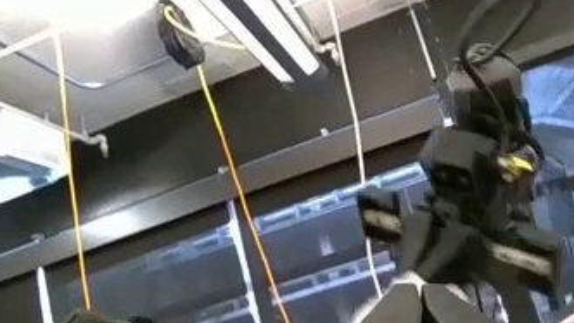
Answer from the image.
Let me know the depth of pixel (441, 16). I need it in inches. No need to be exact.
approx. 132in
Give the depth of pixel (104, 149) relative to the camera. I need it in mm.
approx. 3879mm
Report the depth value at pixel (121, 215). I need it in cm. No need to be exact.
approx. 371cm
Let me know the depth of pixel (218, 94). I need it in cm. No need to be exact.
approx. 372cm
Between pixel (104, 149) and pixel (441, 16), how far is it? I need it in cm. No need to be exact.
approx. 232cm
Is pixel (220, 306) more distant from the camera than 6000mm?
no
